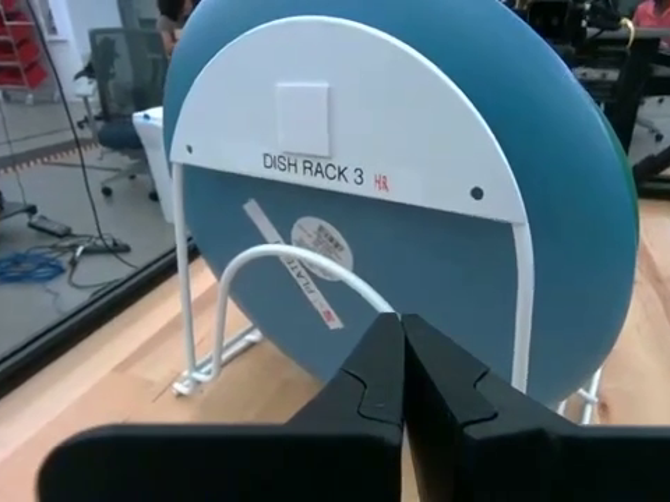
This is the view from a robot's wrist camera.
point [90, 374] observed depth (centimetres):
35.5
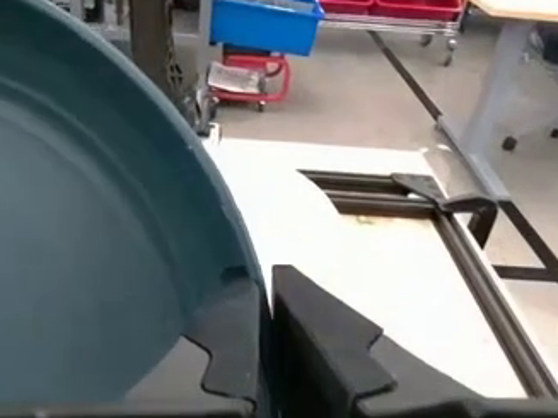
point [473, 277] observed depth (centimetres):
64.9
